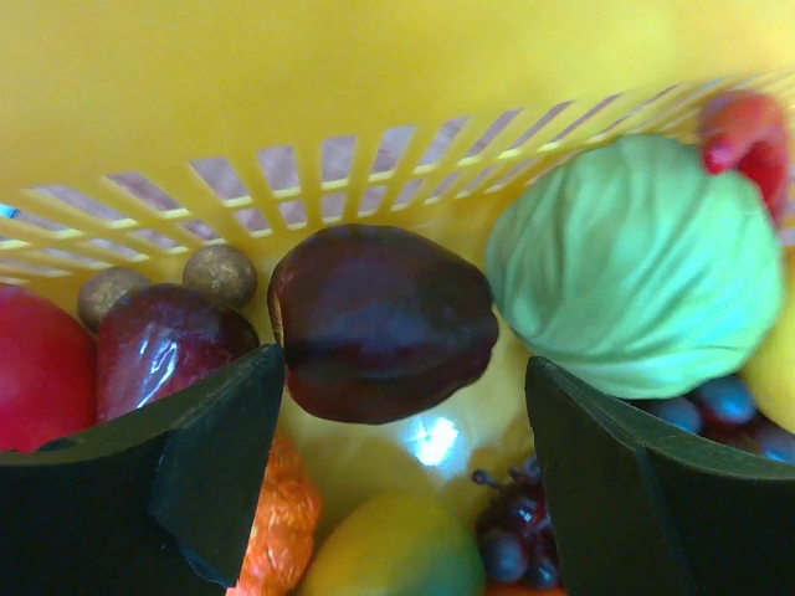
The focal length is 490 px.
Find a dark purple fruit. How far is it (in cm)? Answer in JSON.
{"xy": [385, 322], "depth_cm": 13.9}
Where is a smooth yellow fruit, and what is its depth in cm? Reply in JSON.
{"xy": [401, 545], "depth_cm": 17.0}
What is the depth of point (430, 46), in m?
0.082
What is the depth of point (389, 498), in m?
0.190
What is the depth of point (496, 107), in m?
0.115
